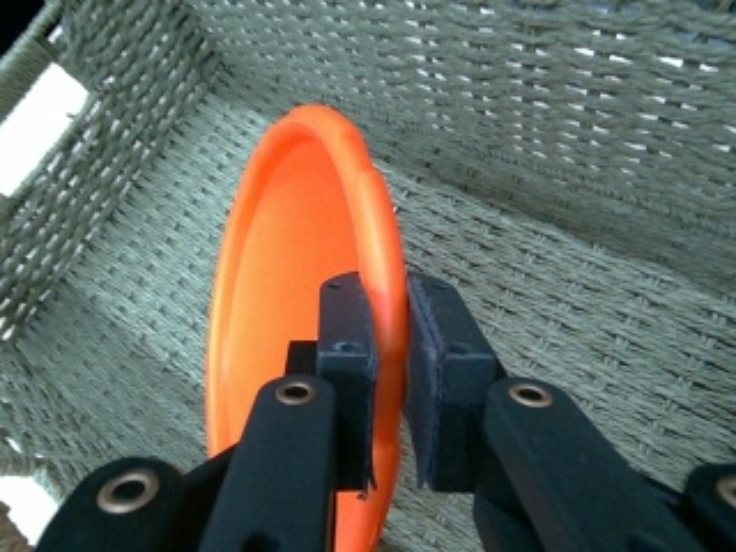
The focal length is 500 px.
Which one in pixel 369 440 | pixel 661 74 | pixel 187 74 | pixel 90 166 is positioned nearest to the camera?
pixel 369 440

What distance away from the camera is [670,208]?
23.9 cm

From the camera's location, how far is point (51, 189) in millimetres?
296

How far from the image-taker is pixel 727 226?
22.8 cm

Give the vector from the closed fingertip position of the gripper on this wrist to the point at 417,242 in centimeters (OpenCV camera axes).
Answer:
(2.5, -2.4, 15.8)

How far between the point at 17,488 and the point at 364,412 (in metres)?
0.32

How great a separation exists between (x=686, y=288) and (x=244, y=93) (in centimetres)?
28.8

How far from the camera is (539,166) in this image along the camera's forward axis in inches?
10.36

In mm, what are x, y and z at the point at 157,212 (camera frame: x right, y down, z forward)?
(-144, -43, 331)

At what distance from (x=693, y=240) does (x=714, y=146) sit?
0.178ft

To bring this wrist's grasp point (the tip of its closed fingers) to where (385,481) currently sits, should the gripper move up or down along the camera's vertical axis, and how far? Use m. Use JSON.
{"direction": "down", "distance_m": 0.033}

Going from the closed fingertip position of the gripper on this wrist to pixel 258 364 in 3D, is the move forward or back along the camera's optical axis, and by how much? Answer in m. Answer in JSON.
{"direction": "forward", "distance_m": 0.092}

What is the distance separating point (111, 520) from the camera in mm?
50

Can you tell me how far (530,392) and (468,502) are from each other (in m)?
0.17

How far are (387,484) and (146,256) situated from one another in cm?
27.4

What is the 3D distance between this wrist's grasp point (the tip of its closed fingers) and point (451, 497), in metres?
0.15

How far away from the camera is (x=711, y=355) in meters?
0.22

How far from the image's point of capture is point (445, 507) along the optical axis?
22.1cm

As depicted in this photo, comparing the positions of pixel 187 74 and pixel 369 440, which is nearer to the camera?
pixel 369 440

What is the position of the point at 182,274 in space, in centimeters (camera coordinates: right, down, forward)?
(-11.6, -0.1, 30.7)

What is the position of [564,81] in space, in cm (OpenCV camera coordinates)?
(7.8, -7.8, 20.5)

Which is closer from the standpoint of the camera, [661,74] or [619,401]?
[661,74]

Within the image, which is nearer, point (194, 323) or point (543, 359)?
point (543, 359)

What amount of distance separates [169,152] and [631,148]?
0.29 metres

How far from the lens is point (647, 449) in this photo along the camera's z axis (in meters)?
0.21

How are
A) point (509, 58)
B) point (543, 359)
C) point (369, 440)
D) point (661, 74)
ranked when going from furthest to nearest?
1. point (543, 359)
2. point (509, 58)
3. point (661, 74)
4. point (369, 440)

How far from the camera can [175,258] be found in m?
0.31
